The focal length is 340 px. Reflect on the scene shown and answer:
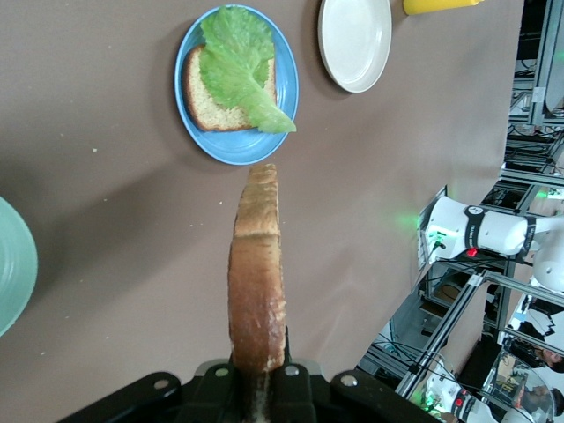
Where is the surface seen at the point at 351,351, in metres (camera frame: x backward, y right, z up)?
(-0.902, 0.175, -0.361)

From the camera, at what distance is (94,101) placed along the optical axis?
35.3 centimetres

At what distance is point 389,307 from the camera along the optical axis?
1.009 metres

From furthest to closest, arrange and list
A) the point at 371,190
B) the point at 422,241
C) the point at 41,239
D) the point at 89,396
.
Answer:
1. the point at 422,241
2. the point at 371,190
3. the point at 89,396
4. the point at 41,239

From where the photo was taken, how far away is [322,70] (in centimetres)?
57.1

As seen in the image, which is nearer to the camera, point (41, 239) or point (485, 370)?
point (41, 239)

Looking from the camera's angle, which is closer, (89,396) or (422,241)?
(89,396)

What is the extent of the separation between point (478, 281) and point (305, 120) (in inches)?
61.99

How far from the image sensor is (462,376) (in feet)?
6.041

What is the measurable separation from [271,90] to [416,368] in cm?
140.6

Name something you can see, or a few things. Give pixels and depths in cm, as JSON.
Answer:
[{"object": "ruffled green lettuce leaf", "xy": [236, 62], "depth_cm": 40.7}, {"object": "blue plate", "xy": [233, 149], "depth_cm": 47.4}]

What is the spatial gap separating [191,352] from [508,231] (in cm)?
83.2

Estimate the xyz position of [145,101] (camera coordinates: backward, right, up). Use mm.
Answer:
(-389, -160, 130)

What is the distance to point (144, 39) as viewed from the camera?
37.1cm

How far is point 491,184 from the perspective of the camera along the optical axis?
4.664ft

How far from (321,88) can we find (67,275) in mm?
462

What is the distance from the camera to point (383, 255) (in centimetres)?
89.6

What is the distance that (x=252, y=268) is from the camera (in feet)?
0.370
